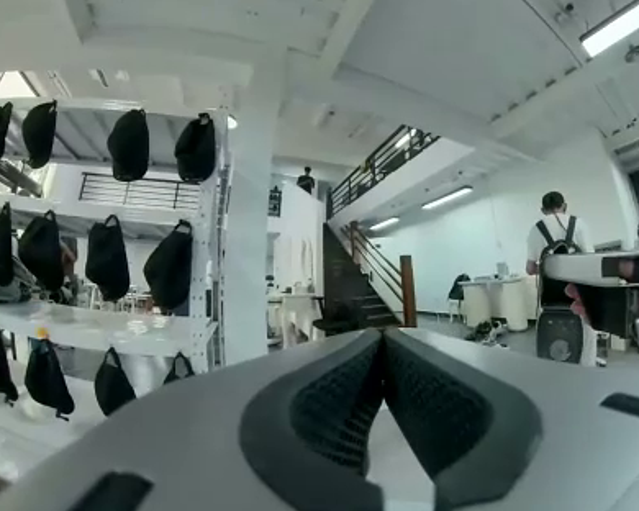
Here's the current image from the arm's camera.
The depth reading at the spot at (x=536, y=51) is 103 centimetres.
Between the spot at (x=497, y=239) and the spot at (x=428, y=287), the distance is 180 centimetres.
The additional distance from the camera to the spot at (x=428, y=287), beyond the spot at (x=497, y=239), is 146 centimetres.
